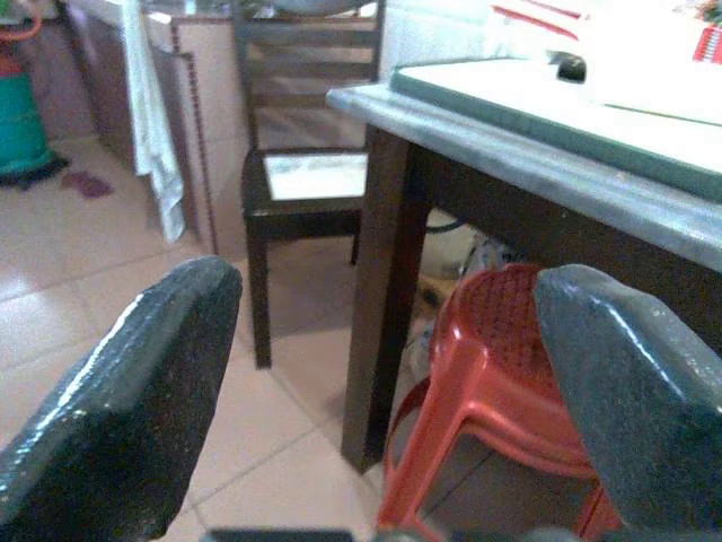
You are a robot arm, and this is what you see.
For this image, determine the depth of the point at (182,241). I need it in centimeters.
148.3 centimeters
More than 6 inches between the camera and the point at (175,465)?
no
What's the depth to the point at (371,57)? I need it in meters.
1.140 meters
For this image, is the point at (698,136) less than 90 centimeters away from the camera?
yes
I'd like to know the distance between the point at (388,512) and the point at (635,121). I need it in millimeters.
652 millimeters
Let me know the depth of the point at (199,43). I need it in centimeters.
106.3 centimeters
